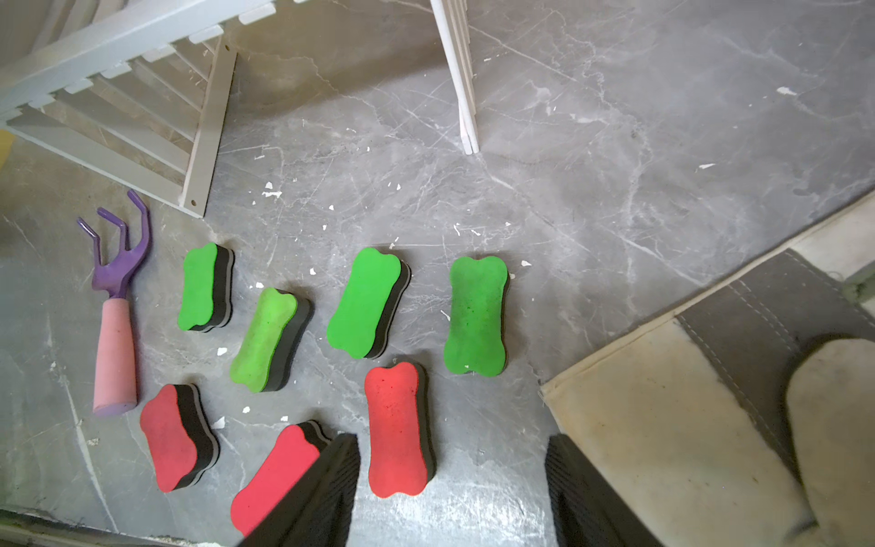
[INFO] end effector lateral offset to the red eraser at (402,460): 2.8cm left
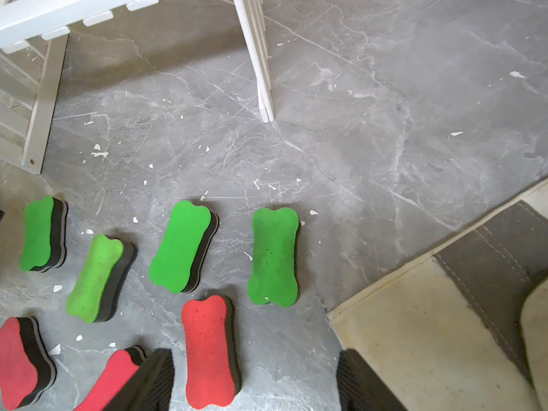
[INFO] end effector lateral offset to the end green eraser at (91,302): 14.0cm left
